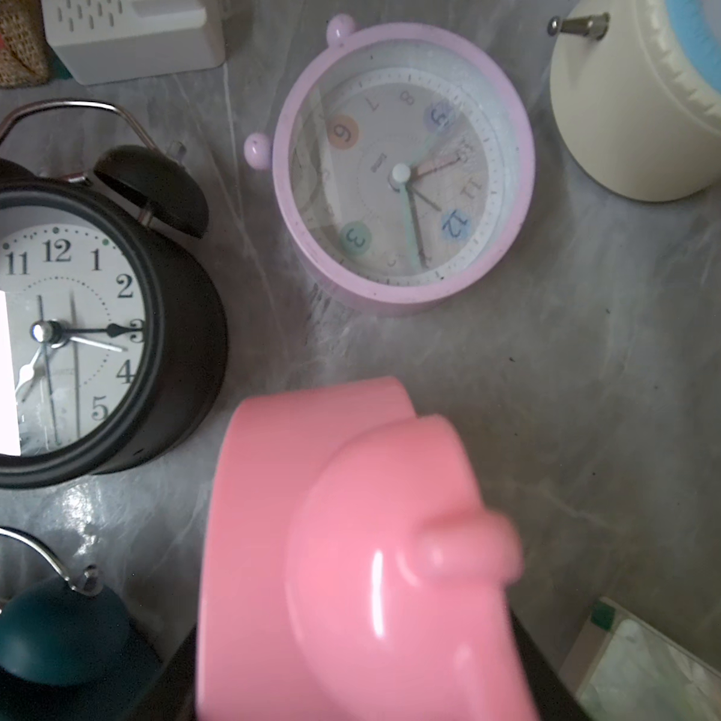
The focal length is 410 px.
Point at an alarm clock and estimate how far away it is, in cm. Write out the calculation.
Position in the image: (397, 156)
Edge pixels: (290, 90), (509, 246)
Size in pixels = sqrt((509 - 290)^2 + (246 - 90)^2) = 269 px
Real size: about 8.3 cm
Depth = focal length * real size / size in pixels = 410 * 8.3 / 269 = 12.7 cm
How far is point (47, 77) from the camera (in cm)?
15.8
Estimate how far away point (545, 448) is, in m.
0.16
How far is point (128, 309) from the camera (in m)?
0.12
